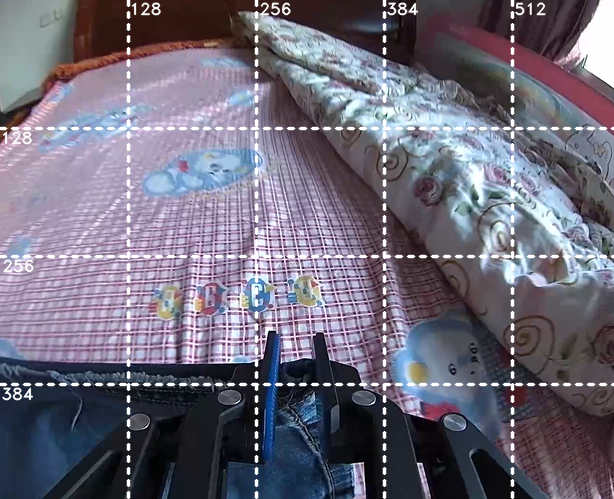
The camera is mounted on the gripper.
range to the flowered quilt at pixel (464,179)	332 millimeters
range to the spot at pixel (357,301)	291 millimeters
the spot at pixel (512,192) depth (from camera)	321 millimeters
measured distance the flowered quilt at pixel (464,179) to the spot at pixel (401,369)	247 millimeters
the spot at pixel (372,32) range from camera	1265 millimeters
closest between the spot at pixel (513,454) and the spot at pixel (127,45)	the spot at pixel (513,454)
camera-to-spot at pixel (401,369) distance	238 millimeters
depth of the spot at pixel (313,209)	377 millimeters
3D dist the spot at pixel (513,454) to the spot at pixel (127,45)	1757 millimeters
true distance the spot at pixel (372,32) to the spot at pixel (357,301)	1608 millimeters
